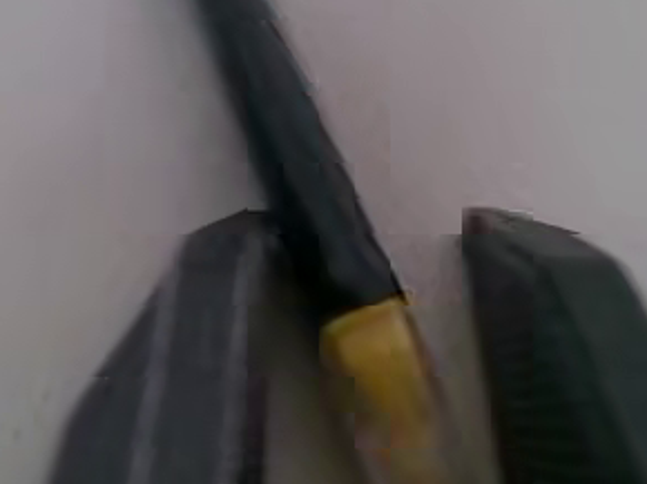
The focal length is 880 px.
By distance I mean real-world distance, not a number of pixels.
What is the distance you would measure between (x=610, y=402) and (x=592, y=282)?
0.53 inches

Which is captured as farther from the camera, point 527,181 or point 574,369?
point 527,181

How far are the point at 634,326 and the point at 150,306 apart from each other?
0.132 ft

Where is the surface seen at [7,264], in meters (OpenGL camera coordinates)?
(-0.037, -0.003, -0.100)

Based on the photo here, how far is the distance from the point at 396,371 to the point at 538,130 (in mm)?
39

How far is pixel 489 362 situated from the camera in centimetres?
8.9

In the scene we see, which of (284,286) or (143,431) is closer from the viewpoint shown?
(143,431)

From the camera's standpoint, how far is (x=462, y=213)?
105 mm

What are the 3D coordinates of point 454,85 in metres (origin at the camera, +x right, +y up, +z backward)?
(0.016, 0.019, -0.110)

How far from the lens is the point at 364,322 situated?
3.44 inches

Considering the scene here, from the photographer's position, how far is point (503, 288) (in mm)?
85

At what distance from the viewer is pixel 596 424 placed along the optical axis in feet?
0.221

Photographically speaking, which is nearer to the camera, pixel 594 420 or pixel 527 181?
pixel 594 420

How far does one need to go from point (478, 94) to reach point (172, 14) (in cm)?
4.0

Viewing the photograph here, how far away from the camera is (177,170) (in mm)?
105

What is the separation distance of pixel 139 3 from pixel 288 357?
51 mm

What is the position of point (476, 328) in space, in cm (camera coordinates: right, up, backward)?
(1.6, -0.9, -9.4)

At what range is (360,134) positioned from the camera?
0.350ft

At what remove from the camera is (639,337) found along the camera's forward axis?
0.073 metres

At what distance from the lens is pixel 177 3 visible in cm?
11.2

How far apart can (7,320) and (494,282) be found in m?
0.053
